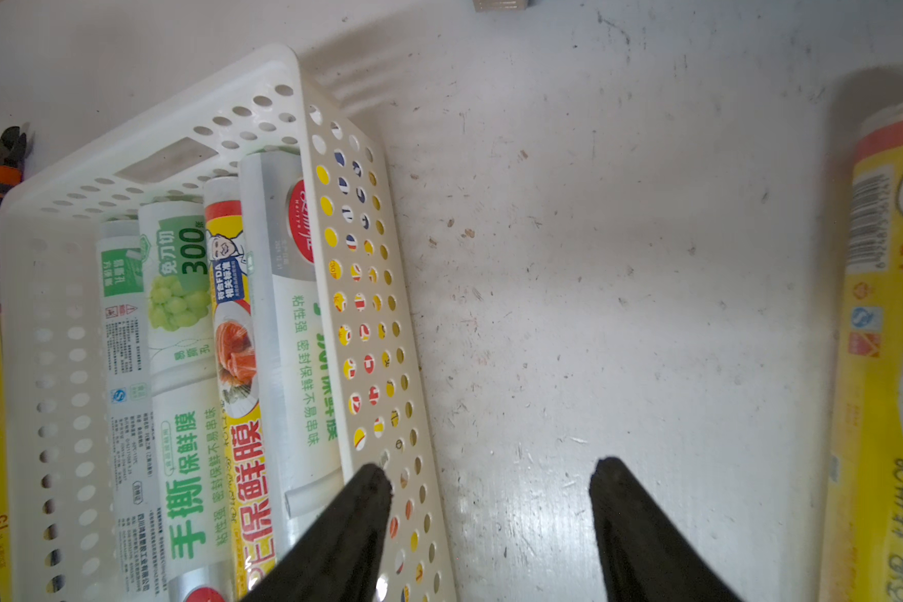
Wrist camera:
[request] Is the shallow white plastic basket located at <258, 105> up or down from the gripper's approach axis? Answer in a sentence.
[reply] To aim directly at the shallow white plastic basket located at <258, 105>, the end effector must shift, in its own frame, up.
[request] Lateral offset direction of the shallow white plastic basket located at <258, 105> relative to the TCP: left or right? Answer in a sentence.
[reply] Relative to my fingers, the shallow white plastic basket located at <258, 105> is on my left.
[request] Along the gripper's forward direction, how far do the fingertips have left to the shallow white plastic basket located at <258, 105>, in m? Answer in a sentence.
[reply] In the gripper's forward direction, the gap from the tips to the shallow white plastic basket located at <258, 105> measures 0.137 m.
